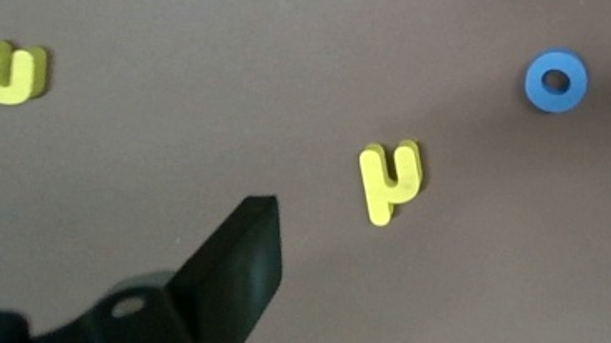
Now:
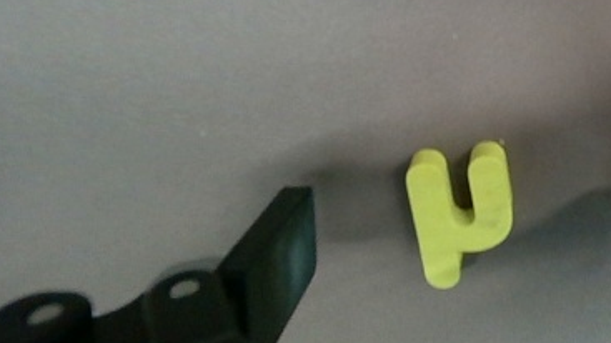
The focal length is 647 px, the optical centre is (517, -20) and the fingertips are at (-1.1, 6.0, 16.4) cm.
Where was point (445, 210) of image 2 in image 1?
[381, 179]
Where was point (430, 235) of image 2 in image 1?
[373, 194]
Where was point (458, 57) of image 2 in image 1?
[391, 92]
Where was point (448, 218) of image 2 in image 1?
[383, 184]
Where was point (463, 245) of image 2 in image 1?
[392, 199]
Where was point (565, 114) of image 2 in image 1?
[452, 123]
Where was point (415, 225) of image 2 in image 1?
[364, 189]
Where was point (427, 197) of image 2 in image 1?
[371, 172]
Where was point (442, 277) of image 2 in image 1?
[379, 218]
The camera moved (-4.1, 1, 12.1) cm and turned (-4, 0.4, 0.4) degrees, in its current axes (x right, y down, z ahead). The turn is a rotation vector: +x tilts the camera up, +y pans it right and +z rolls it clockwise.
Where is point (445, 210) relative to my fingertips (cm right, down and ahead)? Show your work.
In image 1: (381, 179)
Lens distortion: small
Corrected for the turn = (381, 179) rotated by (4, -0.4, -0.4) degrees = (380, 132)
Disparity in y = 132 − 210 = -78 px
Pixels from centre = 132 − (-20) = 152 px
Depth = (focal length × move down − pixels from centre × move ahead) ÷ disparity = (647 × 1 − 152 × 12.1) ÷ (-78) = (647 − 1839.2) ÷ (-78) = -1192.2 ÷ (-78) = 15.3 cm
Right of the camera = (x − centre x) × depth ÷ focal length = (445 − 517) × 15.3 ÷ 647 = -1.7 cm
Down from the camera = (y − centre y) × depth ÷ focal length = (210 − (-20)) × 15.3 ÷ 647 = 5.4 cm
From the fingertips = (right, down, depth) − fingertips = (-1.7, 5.4, 15.3) − (-1.1, 6.0, 16.4) = (-0.6, -0.6, -1.1) cm
Is that point where the fingertips would close? yes
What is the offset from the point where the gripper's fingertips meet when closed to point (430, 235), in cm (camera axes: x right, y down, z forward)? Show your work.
In image 1: (373, 194)
Lens distortion: small
Corrected for the turn = (373, 194) rotated by (4, -0.4, -0.4) degrees = (373, 146)
Disparity in y = 146 − 235 = -89 px
Pixels from centre = 146 − (-20) = 166 px
Depth = (focal length × move down − pixels from centre × move ahead) ÷ disparity = (647 × 1 − 166 × 12.1) ÷ (-89) = (647 − 2008.6) ÷ (-89) = -1361.6 ÷ (-89) = 15.3 cm
Right of the camera = (x − centre x) × depth ÷ focal length = (430 − 517) × 15.3 ÷ 647 = -2.1 cm
Down from the camera = (y − centre y) × depth ÷ focal length = (235 − (-20)) × 15.3 ÷ 647 = 6.0 cm
From the fingertips = (right, down, depth) − fingertips = (-2.1, 6.0, 15.3) − (-1.1, 6.0, 16.4) = (-1.0, 0.0, -1.1) cm
Is that point where the fingertips would close? yes
